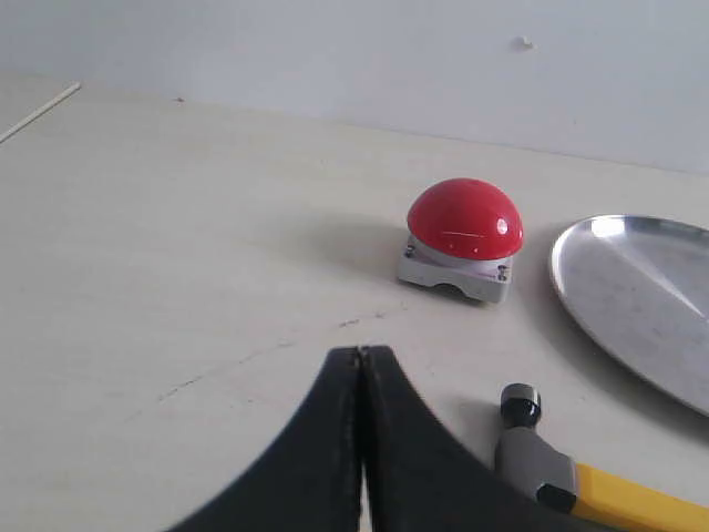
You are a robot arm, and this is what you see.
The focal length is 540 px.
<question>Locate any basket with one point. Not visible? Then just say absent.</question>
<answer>absent</answer>
<question>The faint scratch at (284,346) is how far from the camera? Answer in centimeters. Leave out the unit. Not visible? Then just say absent.</question>
<answer>36.4</answer>
<question>Which one's nearer, the plate or the surface at (557,88)? Not visible? Then just say absent.</question>
<answer>plate</answer>
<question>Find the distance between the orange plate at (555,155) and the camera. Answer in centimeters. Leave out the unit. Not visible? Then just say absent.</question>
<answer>absent</answer>
